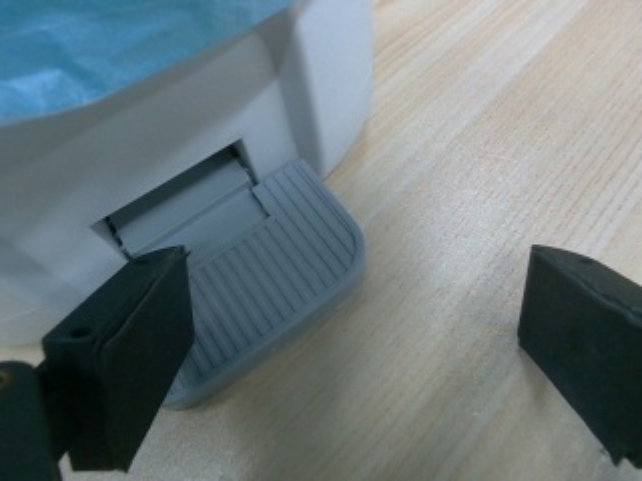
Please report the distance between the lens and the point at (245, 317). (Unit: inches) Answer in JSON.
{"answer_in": 4.0}
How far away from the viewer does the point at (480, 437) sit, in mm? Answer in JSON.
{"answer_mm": 95}
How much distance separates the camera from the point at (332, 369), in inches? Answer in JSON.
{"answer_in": 4.2}
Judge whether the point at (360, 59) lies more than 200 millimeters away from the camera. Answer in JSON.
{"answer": false}
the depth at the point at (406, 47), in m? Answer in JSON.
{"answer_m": 0.172}
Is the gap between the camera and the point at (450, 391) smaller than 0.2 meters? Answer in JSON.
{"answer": true}
